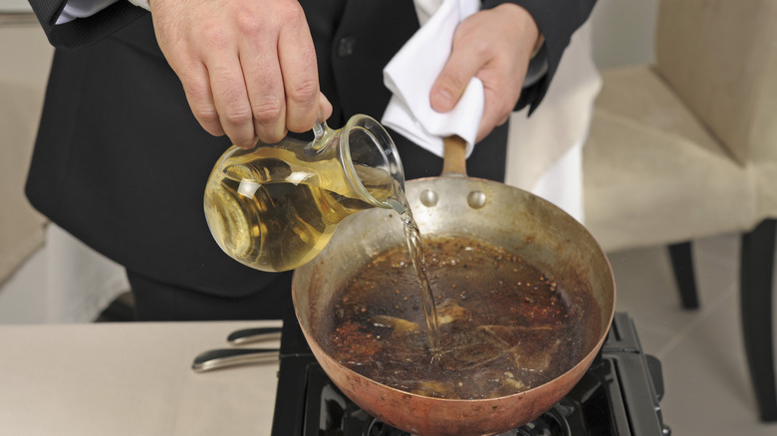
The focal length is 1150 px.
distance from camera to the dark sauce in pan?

~88.4 centimetres

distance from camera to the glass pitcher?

~82.6 centimetres

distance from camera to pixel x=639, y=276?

~215.1 centimetres

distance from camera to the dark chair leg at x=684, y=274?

~199.6 centimetres

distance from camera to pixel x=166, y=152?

~119.3 centimetres

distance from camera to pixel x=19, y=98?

~180.4 centimetres

